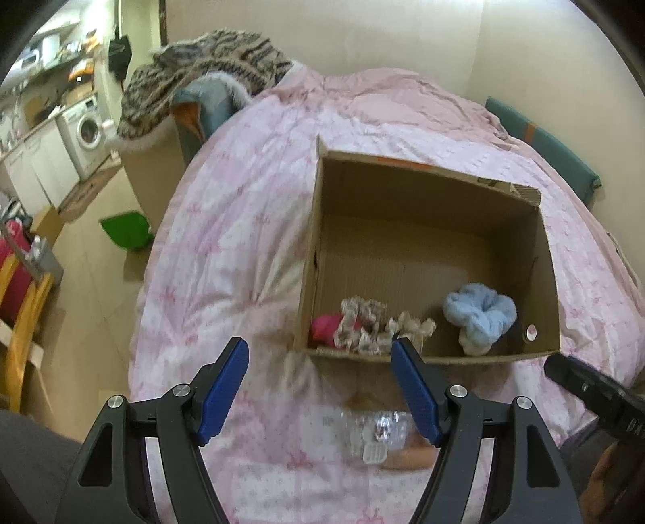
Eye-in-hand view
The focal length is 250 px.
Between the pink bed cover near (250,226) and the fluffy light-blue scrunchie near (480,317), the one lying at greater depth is the pink bed cover.
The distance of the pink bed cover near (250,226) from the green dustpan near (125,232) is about 894 millimetres.
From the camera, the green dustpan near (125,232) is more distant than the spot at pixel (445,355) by 574 millimetres.
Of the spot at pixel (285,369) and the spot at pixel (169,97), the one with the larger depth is the spot at pixel (169,97).
